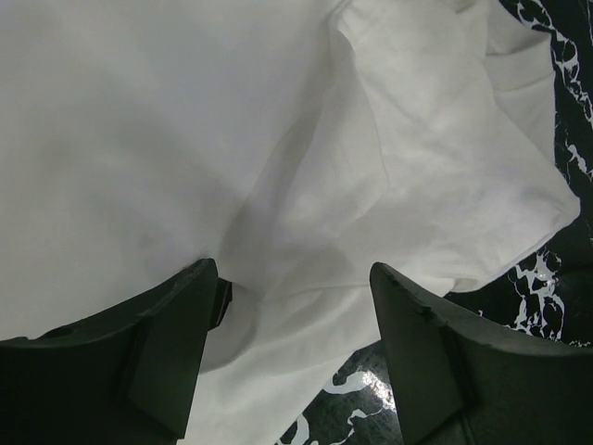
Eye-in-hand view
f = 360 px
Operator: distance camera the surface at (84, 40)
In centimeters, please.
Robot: 14.7 centimeters.
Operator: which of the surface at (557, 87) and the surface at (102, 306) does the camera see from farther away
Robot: The surface at (557, 87).
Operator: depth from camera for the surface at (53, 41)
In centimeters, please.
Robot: 14.3 centimeters.
